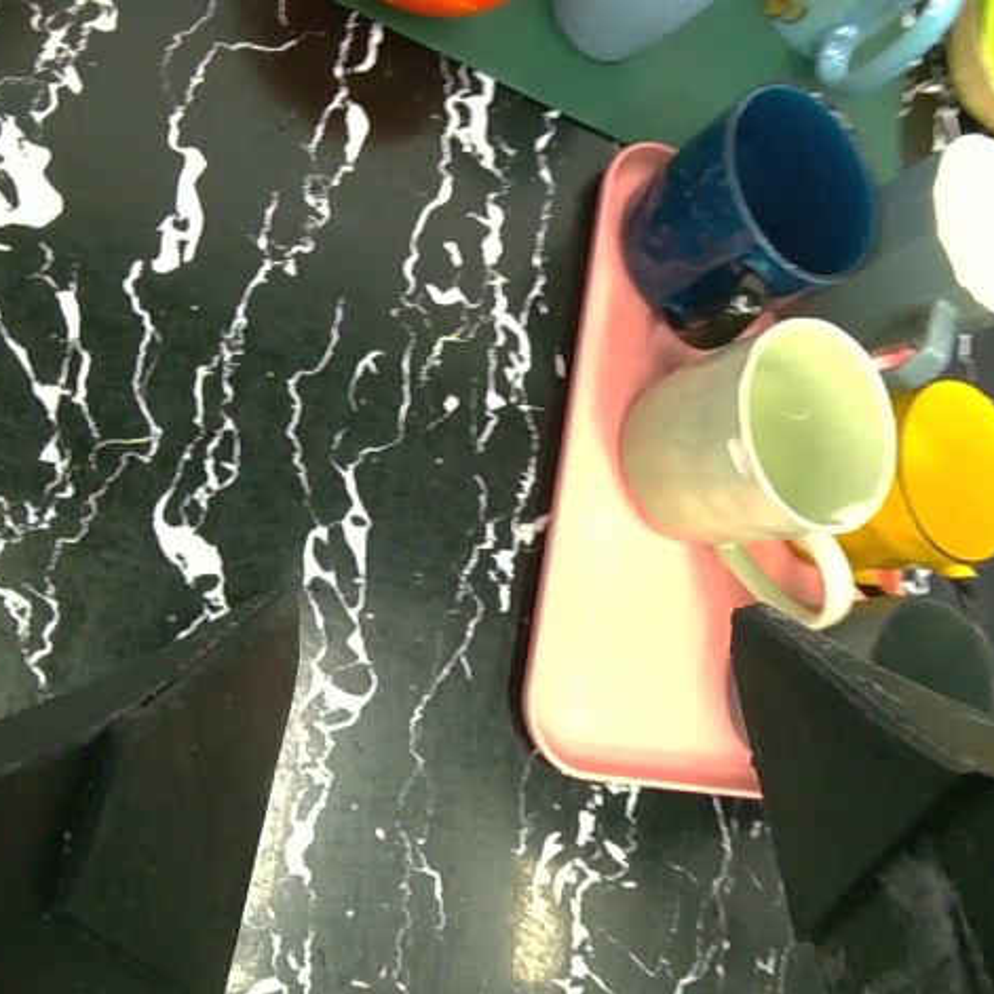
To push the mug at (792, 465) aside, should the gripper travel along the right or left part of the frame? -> right
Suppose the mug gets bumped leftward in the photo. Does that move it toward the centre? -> yes
